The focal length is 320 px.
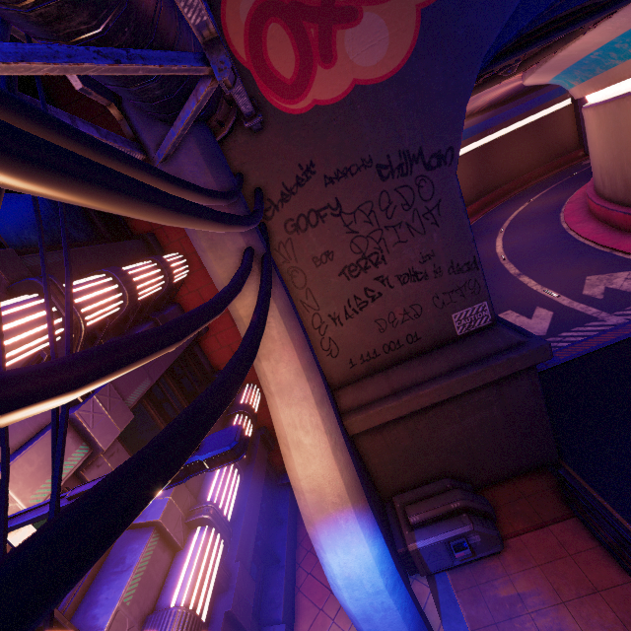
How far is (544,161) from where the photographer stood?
46.4 meters

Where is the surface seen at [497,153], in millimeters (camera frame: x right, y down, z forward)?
(25387, -22635, 44031)

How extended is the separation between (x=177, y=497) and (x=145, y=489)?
18.8 ft

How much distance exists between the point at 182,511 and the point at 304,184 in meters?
6.87

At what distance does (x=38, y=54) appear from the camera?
226 cm

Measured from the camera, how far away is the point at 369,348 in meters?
8.10

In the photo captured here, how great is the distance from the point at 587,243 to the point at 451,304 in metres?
20.1

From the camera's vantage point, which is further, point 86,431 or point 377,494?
point 377,494

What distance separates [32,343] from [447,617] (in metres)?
9.38

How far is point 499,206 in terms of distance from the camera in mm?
40906

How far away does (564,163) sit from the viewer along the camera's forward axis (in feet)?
152

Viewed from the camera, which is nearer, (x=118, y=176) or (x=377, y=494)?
(x=118, y=176)

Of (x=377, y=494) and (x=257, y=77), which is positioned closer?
(x=257, y=77)

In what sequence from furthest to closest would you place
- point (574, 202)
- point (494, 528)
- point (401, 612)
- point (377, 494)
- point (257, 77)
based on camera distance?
1. point (574, 202)
2. point (377, 494)
3. point (494, 528)
4. point (257, 77)
5. point (401, 612)

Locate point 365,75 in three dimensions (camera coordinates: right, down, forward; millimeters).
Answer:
(997, -4806, 6316)

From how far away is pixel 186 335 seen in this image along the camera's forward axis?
2.23m

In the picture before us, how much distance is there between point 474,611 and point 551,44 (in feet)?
68.5

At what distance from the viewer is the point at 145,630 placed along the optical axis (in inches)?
169

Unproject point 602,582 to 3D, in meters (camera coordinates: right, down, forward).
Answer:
(5.79, 5.38, 6.36)

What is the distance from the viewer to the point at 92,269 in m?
6.25

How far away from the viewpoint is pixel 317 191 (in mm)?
6938

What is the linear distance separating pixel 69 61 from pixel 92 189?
218cm

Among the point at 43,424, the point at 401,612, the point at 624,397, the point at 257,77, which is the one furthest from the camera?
the point at 624,397
